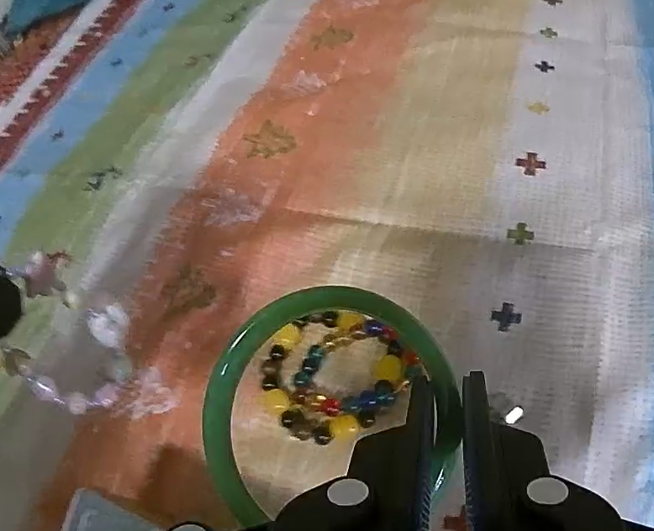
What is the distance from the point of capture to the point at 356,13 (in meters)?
0.46

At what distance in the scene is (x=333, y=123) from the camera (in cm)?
38.0

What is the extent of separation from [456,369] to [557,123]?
198mm

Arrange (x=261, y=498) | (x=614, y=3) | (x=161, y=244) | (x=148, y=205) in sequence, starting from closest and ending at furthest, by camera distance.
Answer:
(x=261, y=498) < (x=161, y=244) < (x=148, y=205) < (x=614, y=3)

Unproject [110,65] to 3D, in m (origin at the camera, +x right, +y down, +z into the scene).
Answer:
(-0.264, -0.226, 0.535)

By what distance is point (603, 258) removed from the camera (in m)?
0.26

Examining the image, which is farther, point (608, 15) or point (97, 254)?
point (608, 15)

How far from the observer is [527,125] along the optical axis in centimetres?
33.5

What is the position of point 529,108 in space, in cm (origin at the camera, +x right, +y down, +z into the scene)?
(14.4, -11.7, 34.5)

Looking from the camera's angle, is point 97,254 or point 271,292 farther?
point 97,254

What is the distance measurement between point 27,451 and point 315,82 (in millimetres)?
350

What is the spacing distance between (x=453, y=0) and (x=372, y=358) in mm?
368

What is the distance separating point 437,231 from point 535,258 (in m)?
0.06

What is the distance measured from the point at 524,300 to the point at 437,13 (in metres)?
0.31

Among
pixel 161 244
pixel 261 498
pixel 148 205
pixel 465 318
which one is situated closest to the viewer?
pixel 261 498

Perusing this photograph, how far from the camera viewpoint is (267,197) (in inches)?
13.82

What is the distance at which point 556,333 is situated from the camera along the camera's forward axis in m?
0.25

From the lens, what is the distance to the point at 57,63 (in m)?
0.58

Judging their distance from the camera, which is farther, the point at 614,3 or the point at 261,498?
the point at 614,3

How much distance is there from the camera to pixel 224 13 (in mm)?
530

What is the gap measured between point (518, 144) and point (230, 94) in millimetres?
246

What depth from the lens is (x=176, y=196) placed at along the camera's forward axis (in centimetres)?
36.9

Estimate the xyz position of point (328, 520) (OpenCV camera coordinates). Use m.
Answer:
(-0.001, 0.039, 0.072)
